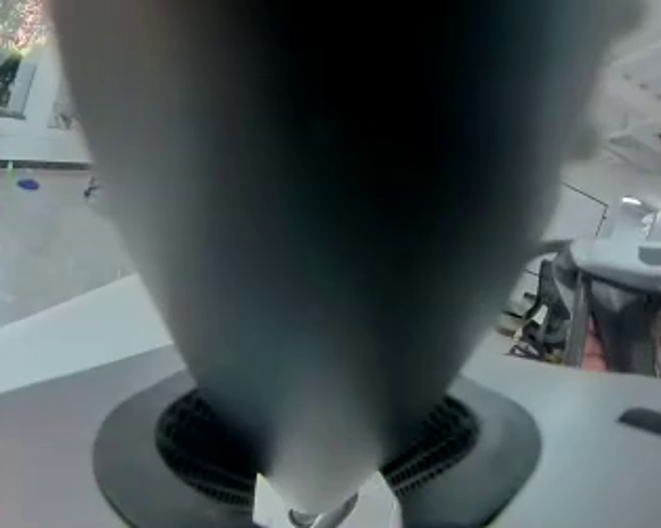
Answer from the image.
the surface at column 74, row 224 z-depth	205 centimeters
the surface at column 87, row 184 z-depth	273 centimeters
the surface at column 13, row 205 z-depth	177 centimeters
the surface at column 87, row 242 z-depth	194 centimeters
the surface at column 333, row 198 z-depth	5 centimeters
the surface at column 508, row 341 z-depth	321 centimeters
